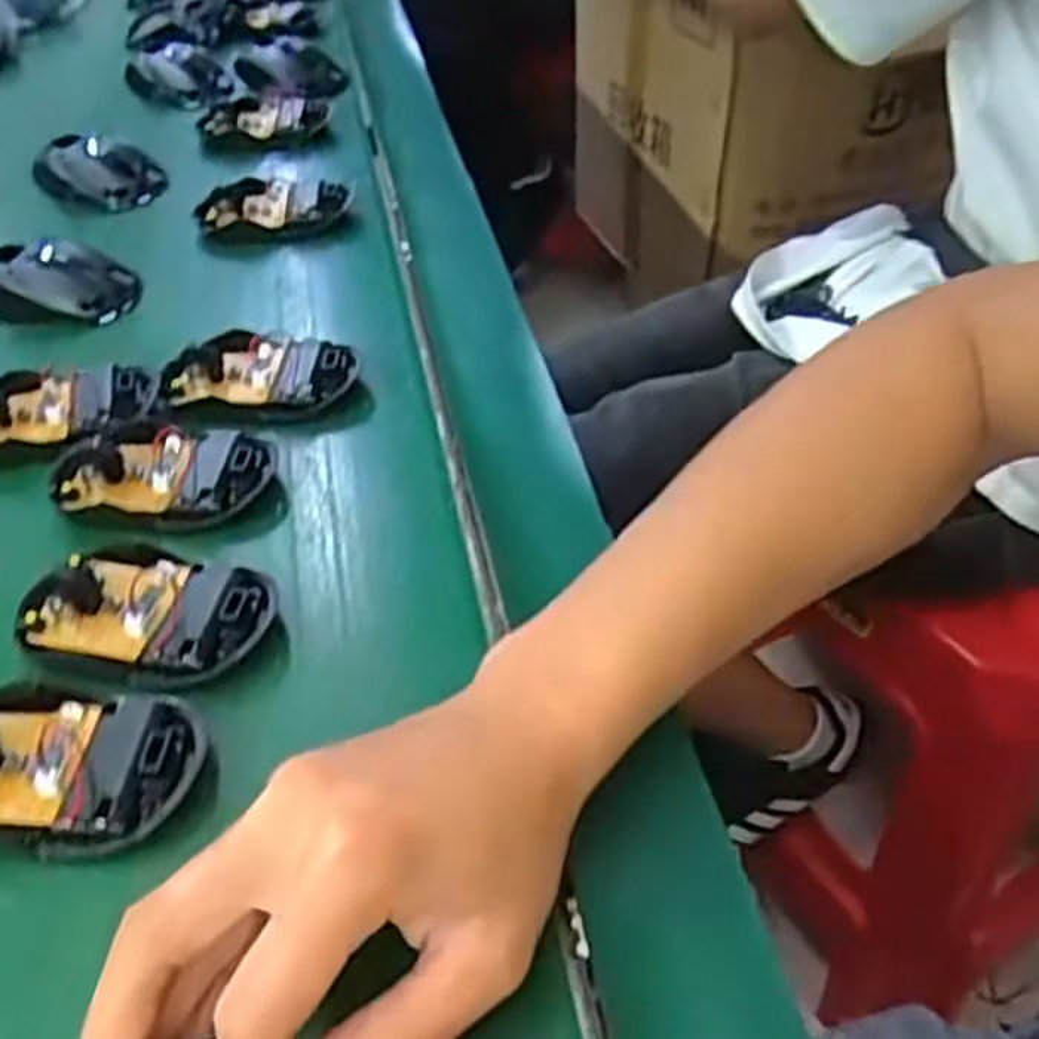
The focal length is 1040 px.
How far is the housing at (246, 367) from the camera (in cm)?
49.4
